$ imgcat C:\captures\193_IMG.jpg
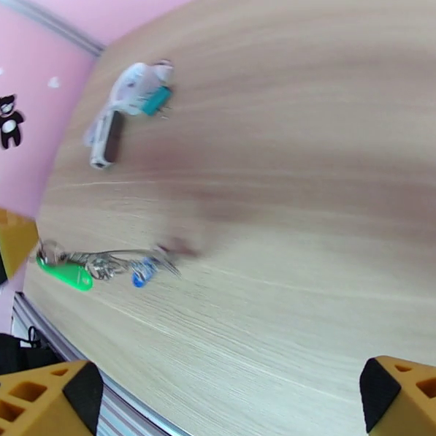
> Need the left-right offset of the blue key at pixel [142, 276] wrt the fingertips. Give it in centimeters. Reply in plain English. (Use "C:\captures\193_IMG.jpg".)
Should be 10.5 cm to the left.
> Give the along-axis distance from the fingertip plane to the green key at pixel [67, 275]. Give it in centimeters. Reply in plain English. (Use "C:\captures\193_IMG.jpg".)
Roughly 10.6 cm.
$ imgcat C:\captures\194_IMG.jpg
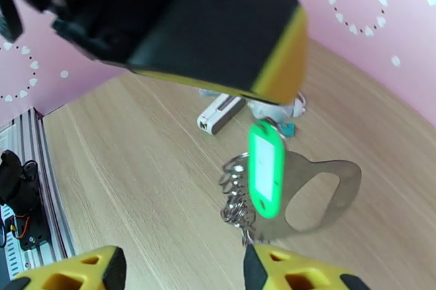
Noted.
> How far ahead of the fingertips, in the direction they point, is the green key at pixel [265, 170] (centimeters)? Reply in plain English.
3.7 cm along the approach axis.
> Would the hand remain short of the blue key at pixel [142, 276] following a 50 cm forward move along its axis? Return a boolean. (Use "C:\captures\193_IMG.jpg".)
false
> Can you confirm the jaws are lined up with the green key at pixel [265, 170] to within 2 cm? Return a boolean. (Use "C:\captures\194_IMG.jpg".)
false
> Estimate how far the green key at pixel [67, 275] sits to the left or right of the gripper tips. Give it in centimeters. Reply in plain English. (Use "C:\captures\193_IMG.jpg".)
Probably 12.0 cm to the left.
